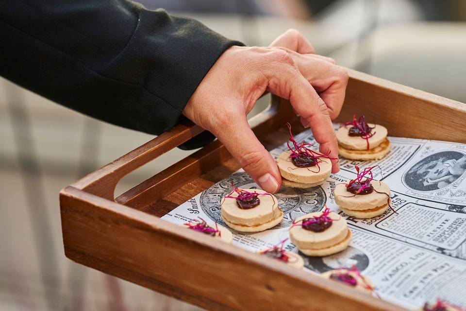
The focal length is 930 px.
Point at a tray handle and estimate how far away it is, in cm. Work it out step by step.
Position in the image: (159, 148)
Endpoints: (75, 187), (283, 99)
Apparent size = sqrt((283 - 75)**2 + (187 - 99)**2) = 226 px
True size ~ 13.5 cm
Depth = focal length * true size / apparent size = 930 * 13.5 / 226 = 55.6 cm
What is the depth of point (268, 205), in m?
0.549
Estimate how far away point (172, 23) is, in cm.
59.9
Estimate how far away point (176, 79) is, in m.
0.576
